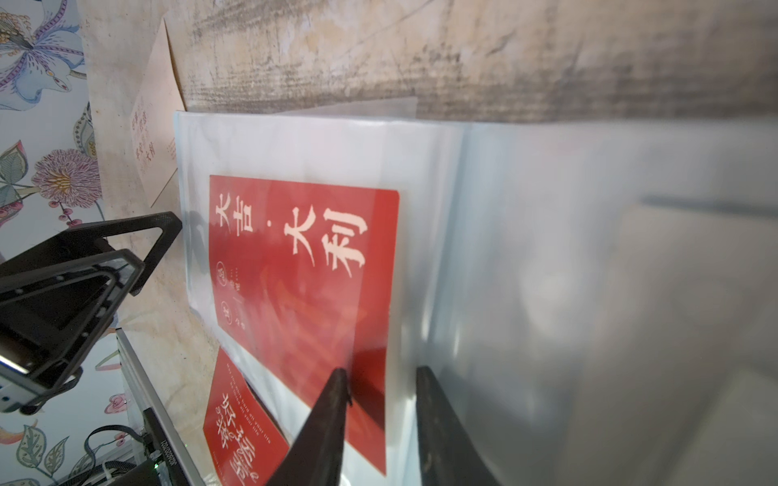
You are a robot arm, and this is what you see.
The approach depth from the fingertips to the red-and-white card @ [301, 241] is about 0.031 meters.
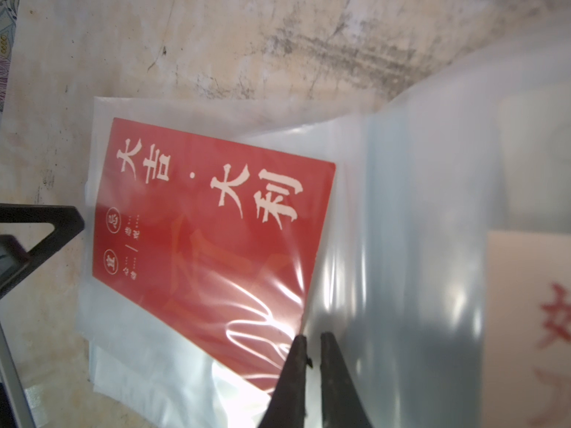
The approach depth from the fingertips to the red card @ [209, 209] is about 0.041 meters.
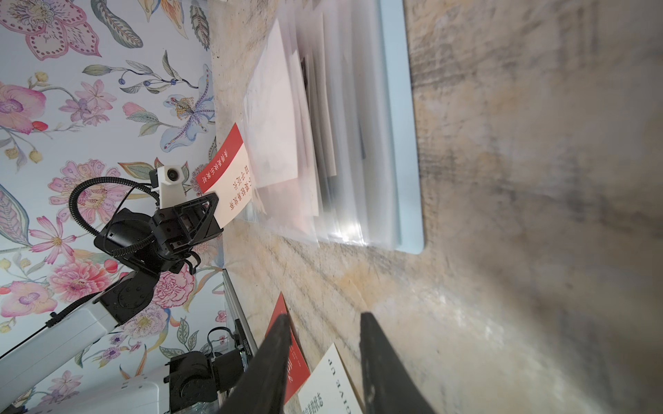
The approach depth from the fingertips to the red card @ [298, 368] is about 0.096 meters.
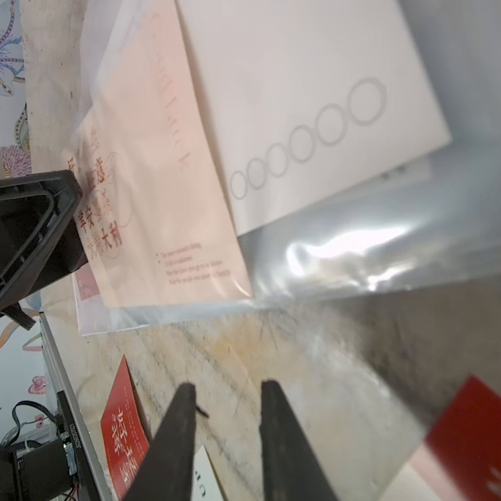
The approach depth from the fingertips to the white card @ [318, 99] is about 0.018 meters.
